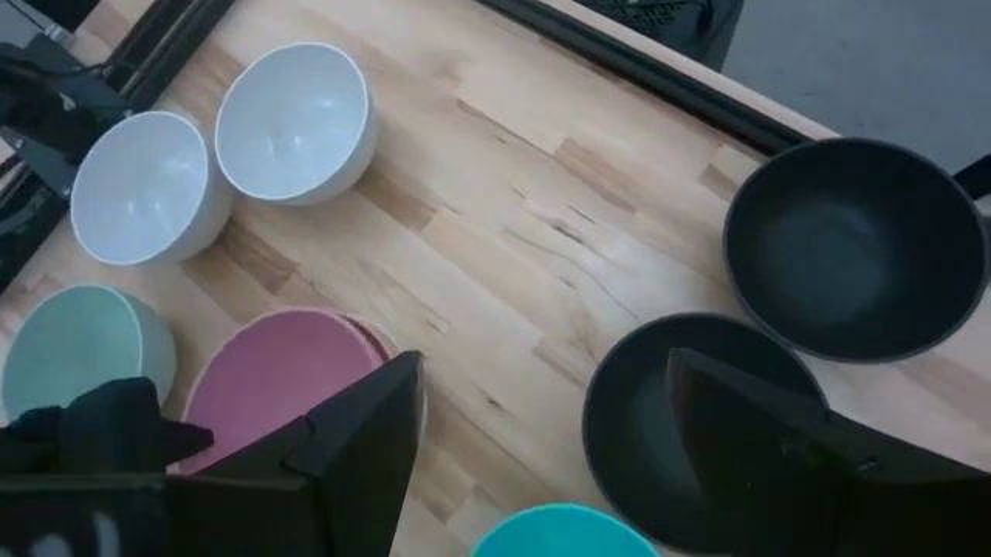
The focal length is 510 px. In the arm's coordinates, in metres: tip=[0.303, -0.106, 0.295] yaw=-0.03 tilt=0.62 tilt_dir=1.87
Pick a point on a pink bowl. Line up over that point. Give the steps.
Pink bowl: pixel (298, 356)
Going straight down, the gripper lands at: (592, 386)
Gap right in the image ~ -0.206 m
Gap up in the image ~ 0.020 m
Image right, in the arm's axes = (cos(yaw), sin(yaw)) = (cos(-0.03), sin(-0.03)) = (1.000, -0.030)
Image up, in the arm's axes = (-sin(yaw), cos(yaw)) = (0.030, 1.000)
Move = gap right * image right + gap up * image up = -0.206 * (1.000, -0.030) + 0.020 * (0.030, 1.000) = (-0.205, 0.026) m
New position = tip + move = (0.303, -0.106) + (-0.205, 0.026) = (0.098, -0.080) m
Distance to move = sqrt((-0.205)**2 + 0.026**2) = 0.207 m
Lined up to begin with (within 0.02 m)? 0.207 >= 0.02, so no
